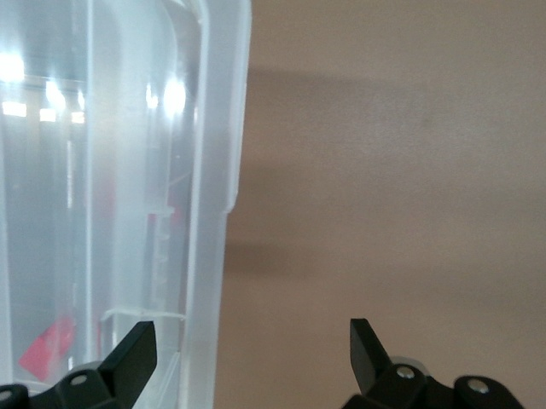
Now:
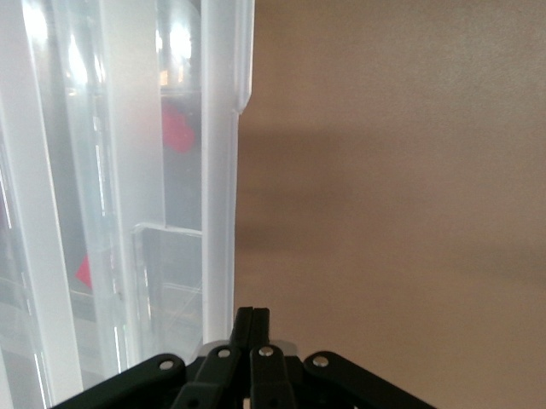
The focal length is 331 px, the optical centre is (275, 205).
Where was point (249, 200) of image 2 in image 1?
[228, 279]
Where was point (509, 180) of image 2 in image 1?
[455, 267]
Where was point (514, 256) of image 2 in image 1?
[459, 329]
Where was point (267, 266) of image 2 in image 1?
[241, 344]
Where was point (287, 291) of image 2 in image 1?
[260, 368]
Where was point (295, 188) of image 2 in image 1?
[275, 269]
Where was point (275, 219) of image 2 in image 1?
[252, 298]
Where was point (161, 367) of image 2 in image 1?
on the gripper
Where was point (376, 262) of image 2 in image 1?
[347, 338]
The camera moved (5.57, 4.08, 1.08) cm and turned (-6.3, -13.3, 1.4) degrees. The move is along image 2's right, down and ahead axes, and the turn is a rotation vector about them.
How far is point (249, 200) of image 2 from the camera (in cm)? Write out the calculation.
Match in image 1: (228, 279)
Lens distortion: small
With the camera's turn undone = (228, 279) rotated by (6.3, 13.3, -1.4) degrees = (307, 241)
Shift in x = 307 − 249 = 58 px
Pixels from centre = 307 − 275 = 32 px
Depth = (focal length × move right − pixels from centre × move ahead) ÷ shift = (331 × 5.57 − 32 × 1.08) ÷ 58 = (1843.67 − 34.56) ÷ 58 = 1809.11 ÷ 58 = 31.2 cm
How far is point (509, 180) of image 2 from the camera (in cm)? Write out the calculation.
Match in image 1: (455, 267)
Lens distortion: small
With the camera's turn undone = (455, 267) rotated by (6.3, 13.3, -1.4) degrees = (569, 231)
Shift in x = 569 − 509 = 60 px
Pixels from centre = 569 − 275 = 294 px
Depth = (focal length × move right − pixels from centre × move ahead) ÷ shift = (331 × 5.57 − 294 × 1.08) ÷ 60 = (1843.67 − 317.52) ÷ 60 = 1526.15 ÷ 60 = 25.4 cm
